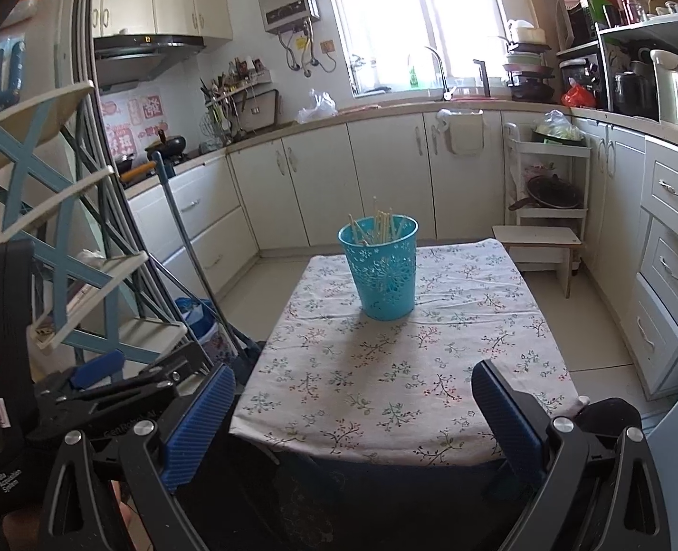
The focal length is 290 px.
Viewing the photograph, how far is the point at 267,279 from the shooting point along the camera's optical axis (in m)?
1.690

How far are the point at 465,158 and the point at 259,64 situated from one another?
155.9 centimetres

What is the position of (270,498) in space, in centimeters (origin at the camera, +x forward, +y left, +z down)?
(29.8, 9.7, 29.4)

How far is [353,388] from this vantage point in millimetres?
406

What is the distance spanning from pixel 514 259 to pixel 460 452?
0.975 meters

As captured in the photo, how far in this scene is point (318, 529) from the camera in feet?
1.710

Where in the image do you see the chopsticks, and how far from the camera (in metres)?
(383, 225), 0.533 metres

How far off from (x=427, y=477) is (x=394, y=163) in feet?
4.278

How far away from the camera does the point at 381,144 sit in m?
1.309

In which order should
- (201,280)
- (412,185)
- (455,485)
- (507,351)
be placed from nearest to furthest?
(507,351) < (455,485) < (201,280) < (412,185)

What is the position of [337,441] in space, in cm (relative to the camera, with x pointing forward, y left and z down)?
(33.2, 0.4, 21.2)

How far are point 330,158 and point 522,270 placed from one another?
109.8cm

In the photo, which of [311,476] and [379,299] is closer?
[379,299]

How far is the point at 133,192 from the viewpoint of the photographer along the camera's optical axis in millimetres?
991

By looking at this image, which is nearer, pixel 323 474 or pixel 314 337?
pixel 314 337

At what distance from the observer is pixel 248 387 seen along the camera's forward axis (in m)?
0.439

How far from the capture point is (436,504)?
519 mm

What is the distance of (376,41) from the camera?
1.438 m
